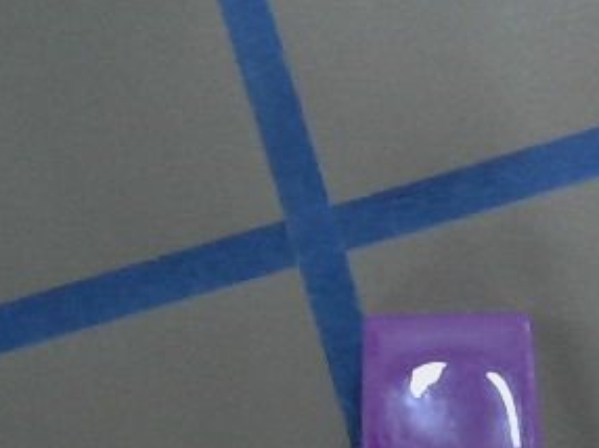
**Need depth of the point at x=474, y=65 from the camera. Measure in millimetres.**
198 millimetres.

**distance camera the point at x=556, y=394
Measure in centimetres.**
19.1 centimetres.

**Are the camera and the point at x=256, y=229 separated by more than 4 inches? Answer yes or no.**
Yes.

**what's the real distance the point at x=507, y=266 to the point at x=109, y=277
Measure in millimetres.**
82 millimetres.

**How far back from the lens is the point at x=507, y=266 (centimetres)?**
19.5 centimetres.

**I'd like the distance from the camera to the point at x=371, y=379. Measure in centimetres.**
17.1 centimetres.

